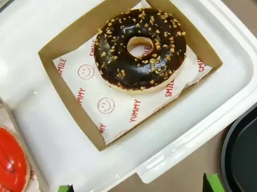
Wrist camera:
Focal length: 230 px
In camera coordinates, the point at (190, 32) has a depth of 23 cm.
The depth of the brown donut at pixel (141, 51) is 23 cm.
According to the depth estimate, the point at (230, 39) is 23 cm from the camera.
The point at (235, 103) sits 21 cm from the camera.
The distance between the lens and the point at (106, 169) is 23 cm.
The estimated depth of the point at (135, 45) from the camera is 23 cm.
